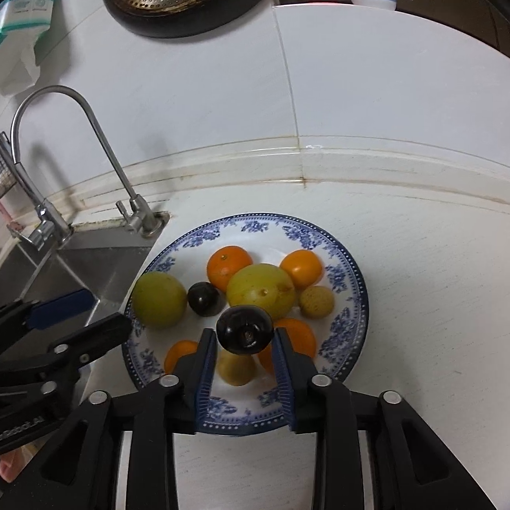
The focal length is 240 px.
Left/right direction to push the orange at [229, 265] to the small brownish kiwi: right.
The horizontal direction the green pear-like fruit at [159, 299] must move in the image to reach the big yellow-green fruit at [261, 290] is right.
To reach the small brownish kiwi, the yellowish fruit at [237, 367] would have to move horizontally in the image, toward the right.
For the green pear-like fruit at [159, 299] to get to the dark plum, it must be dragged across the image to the right.
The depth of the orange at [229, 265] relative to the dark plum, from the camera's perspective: farther.
